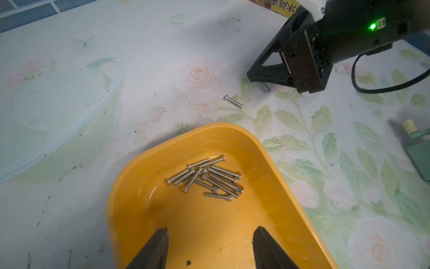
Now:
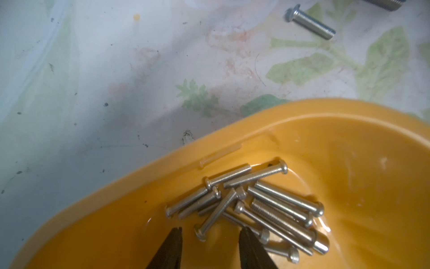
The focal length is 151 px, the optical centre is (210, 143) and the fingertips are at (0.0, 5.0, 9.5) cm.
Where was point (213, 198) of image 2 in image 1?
[191, 173]
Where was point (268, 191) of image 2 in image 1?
[217, 169]
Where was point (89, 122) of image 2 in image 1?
[124, 140]
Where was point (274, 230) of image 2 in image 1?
[220, 186]
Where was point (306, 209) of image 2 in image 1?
[233, 176]
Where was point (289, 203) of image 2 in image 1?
[226, 174]
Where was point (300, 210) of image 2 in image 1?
[231, 176]
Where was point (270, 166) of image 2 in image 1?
[218, 158]
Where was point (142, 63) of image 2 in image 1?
[156, 113]
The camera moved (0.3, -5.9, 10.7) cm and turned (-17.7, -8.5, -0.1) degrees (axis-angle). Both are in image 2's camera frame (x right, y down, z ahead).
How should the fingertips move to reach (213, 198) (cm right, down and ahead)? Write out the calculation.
Match in image 1: (191, 173)
Lens distortion: small
Without the rotation = (191, 173) rotated by (17.7, 8.5, 0.1) degrees = (214, 126)
Shift in y = 126 - 198 = -72 px
Pixels from centre = 126 - 143 = -17 px
Depth = (focal length · move down - pixels from centre · move ahead) / shift = (151 · (-5.9) - (-17) · 10.7) / (-72) = (-890.9 - (-181.9)) / (-72) = -709 / (-72) = 9.8 cm
Right of the camera ≈ 0.2 cm
Down from the camera ≈ 3.3 cm
Offset = (right, down, depth) - fingertips = (0.2, 3.3, 9.8) - (0.0, 5.0, 9.5) = (0.2, -1.7, 0.3) cm
Would closing now pinch that exact spot? maybe
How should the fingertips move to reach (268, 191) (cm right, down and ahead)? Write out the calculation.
Match in image 1: (217, 169)
Lens distortion: small
Without the rotation = (217, 169) rotated by (17.7, 8.5, 0.1) degrees = (240, 122)
Shift in y = 122 - 191 = -69 px
Pixels from centre = 122 - 143 = -21 px
Depth = (focal length · move down - pixels from centre · move ahead) / shift = (151 · (-5.9) - (-21) · 10.7) / (-69) = (-890.9 - (-224.7)) / (-69) = -666.2 / (-69) = 9.7 cm
Right of the camera ≈ 3.7 cm
Down from the camera ≈ 2.8 cm
Offset = (right, down, depth) - fingertips = (3.7, 2.8, 9.7) - (0.0, 5.0, 9.5) = (3.7, -2.2, 0.2) cm
Would closing now pinch that exact spot? no
